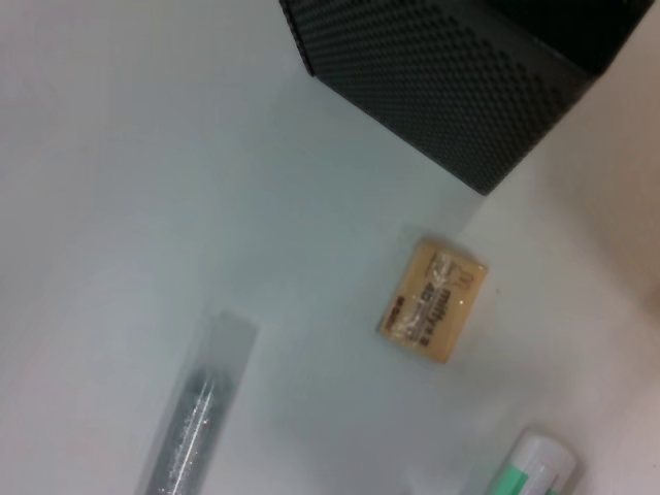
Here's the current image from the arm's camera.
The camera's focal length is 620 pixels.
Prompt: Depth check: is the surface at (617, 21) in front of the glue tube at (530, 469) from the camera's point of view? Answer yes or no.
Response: yes

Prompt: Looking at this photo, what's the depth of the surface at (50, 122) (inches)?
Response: approximately 8 inches

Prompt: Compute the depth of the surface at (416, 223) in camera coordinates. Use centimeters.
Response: approximately 20 centimeters

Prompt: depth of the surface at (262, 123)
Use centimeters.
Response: approximately 20 centimeters

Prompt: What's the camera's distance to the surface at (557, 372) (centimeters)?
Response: approximately 19 centimeters

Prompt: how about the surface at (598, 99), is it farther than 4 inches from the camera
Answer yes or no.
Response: yes

